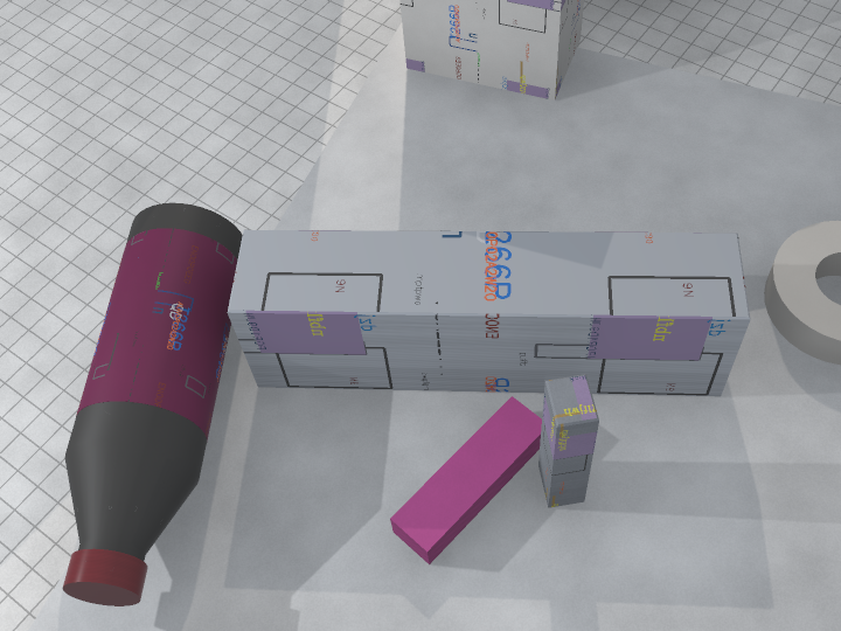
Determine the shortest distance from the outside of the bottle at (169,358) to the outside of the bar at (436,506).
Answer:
8.3 cm
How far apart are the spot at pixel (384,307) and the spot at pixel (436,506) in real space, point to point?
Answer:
8.5 cm
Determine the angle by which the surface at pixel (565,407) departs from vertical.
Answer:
90°
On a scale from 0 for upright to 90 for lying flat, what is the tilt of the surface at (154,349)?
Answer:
73°
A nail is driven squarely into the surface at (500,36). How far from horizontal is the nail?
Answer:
0°
